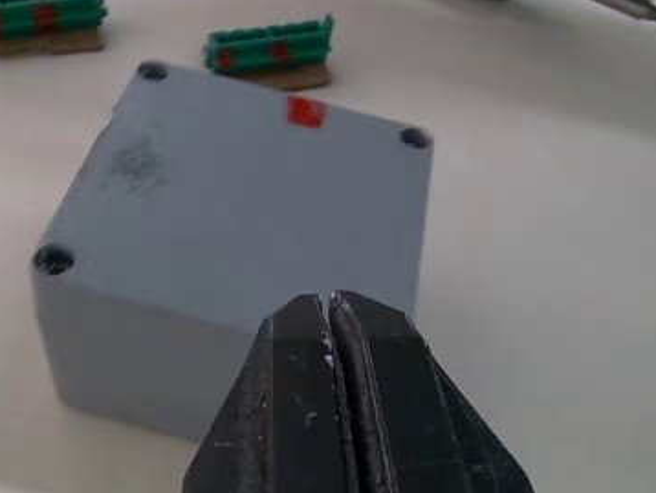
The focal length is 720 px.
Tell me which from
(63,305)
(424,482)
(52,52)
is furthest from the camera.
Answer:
(52,52)

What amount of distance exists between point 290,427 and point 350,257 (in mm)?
86

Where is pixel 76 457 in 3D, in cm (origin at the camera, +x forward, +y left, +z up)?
(16.7, 6.0, -5.0)

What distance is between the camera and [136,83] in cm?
16.6

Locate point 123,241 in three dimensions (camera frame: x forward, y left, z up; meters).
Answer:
(0.139, 0.040, 0.001)

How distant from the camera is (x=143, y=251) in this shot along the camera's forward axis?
0.139 m

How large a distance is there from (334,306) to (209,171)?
0.257 feet

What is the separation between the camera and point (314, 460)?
63mm

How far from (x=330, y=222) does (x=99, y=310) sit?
0.051 m

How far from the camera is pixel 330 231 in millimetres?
153

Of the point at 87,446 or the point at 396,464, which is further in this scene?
the point at 87,446

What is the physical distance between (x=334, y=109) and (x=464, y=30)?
158 mm

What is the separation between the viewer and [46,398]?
0.173 metres

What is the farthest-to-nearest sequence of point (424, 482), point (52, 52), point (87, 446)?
point (52, 52) > point (87, 446) > point (424, 482)

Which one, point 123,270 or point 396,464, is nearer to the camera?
point 396,464

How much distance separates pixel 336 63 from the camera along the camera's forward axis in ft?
0.927

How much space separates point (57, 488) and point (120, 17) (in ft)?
0.597

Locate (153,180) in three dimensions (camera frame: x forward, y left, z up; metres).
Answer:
(0.151, 0.037, 0.014)

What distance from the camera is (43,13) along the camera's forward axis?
0.792 ft

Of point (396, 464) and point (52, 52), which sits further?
point (52, 52)

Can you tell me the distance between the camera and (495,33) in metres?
0.316

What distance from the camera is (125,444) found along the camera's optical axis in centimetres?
17.1
